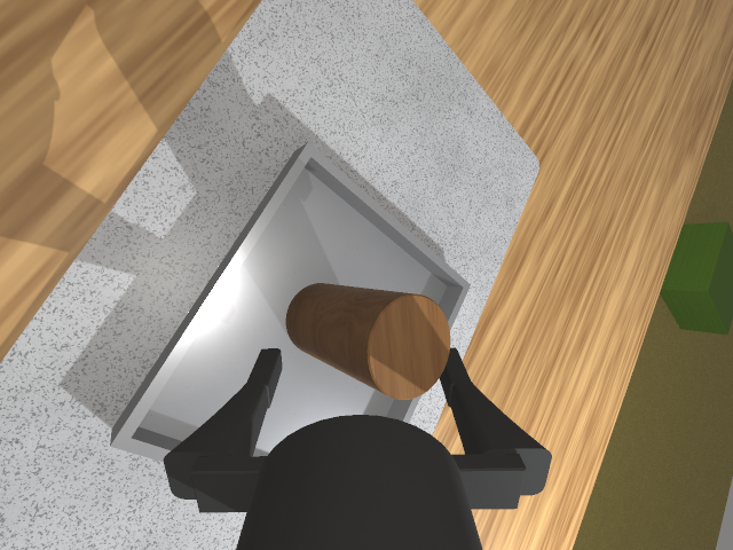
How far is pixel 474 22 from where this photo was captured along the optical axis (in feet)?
0.892

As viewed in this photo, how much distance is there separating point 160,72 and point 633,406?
2744mm

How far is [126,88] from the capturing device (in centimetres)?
16.1

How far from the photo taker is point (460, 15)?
264 millimetres

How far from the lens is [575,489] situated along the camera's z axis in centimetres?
36.6

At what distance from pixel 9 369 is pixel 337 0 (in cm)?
23.4

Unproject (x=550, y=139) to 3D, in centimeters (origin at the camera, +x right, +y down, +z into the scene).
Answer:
(16.0, -11.8, 32.6)

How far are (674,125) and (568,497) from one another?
0.449m

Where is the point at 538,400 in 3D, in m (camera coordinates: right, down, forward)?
(0.151, 0.110, 0.329)

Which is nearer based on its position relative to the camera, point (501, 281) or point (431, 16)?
point (431, 16)

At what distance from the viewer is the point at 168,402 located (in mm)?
169

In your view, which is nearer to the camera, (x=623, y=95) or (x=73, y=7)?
(x=73, y=7)

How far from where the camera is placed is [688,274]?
87.52 inches

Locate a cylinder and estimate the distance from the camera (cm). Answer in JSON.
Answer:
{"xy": [372, 336], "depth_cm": 12.9}

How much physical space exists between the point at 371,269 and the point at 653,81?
1.438 ft

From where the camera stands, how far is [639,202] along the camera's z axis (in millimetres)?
419

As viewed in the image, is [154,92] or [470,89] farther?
[470,89]

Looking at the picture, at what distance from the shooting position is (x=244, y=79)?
0.607ft

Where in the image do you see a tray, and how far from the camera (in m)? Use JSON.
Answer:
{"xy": [258, 303], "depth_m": 0.189}
